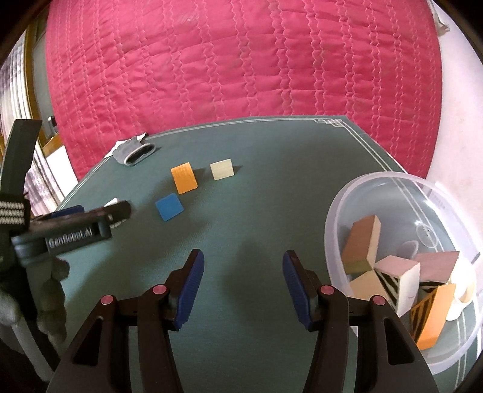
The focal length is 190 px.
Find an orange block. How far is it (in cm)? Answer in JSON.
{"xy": [183, 175], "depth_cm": 25.8}
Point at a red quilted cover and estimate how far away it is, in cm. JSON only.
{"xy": [131, 67], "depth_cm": 39.8}
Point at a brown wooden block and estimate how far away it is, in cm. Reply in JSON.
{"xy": [359, 251], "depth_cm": 11.9}
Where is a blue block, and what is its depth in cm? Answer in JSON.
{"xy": [168, 206], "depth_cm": 22.0}
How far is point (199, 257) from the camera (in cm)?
11.1
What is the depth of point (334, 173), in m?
0.25
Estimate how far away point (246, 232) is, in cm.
18.9
